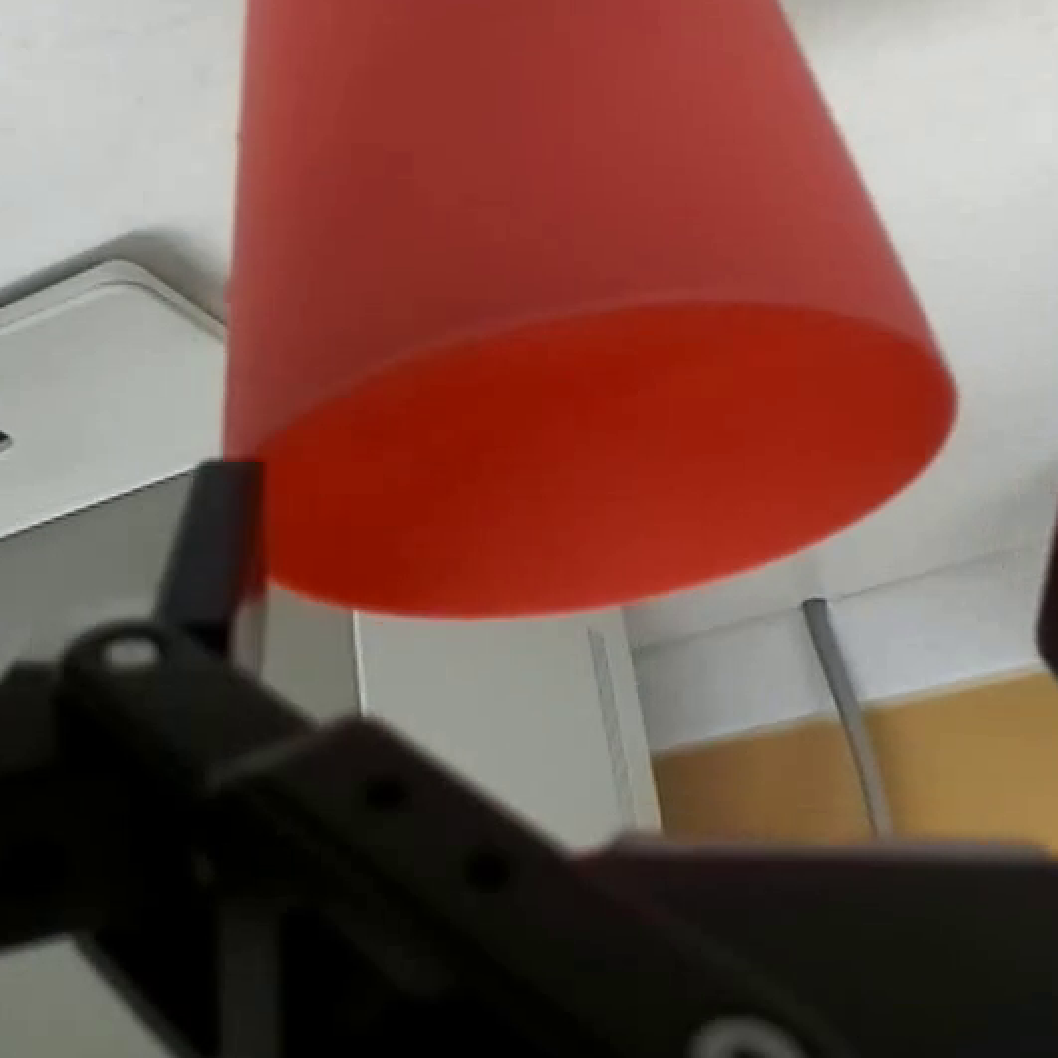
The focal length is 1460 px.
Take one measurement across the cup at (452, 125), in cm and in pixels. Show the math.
Physical span ≈ 7.1 cm
Endpoints: (240, 125), (833, 125)
Apparent span = 833 − 240 = 593 px
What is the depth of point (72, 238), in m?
0.375
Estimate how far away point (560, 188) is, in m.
0.145
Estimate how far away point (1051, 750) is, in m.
0.637
